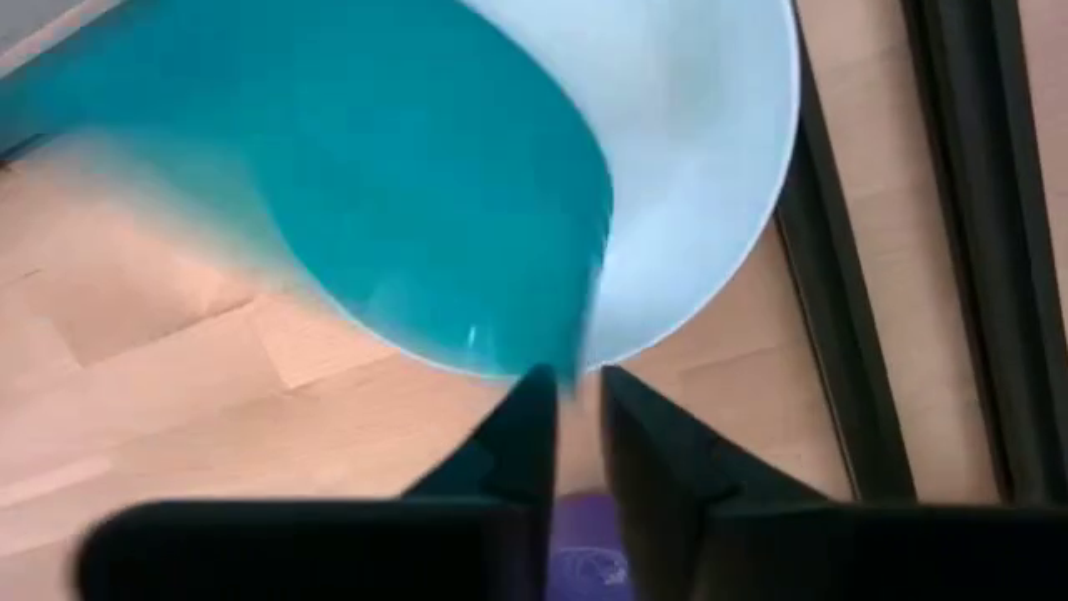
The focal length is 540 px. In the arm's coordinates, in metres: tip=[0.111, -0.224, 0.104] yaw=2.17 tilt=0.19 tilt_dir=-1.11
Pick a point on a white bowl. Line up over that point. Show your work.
White bowl: at (718, 151)
Going straight down, the gripper lands at: (610, 264)
Gap right in the picture ≈ 0.032 m
Gap up in the picture ≈ 0.042 m
Picture right, in the arm's axes = (cos(yaw), sin(yaw)) = (cos(2.17), sin(2.17)) = (-0.564, 0.826)
Picture up, in the arm's axes = (-sin(yaw), cos(yaw)) = (-0.826, -0.564)
Move = gap right · picture right + gap up · picture up = 0.032 · (-0.564, 0.826) + 0.042 · (-0.826, -0.564) = (-0.053, 0.003) m
Target = tip + move = (0.111, -0.224) + (-0.053, 0.003) = (0.058, -0.221) m
Distance to move = √((-0.053)² + 0.003²) = 0.053 m
Lined up before moving (within 0.02 m)? 0.053 ≥ 0.02, so no
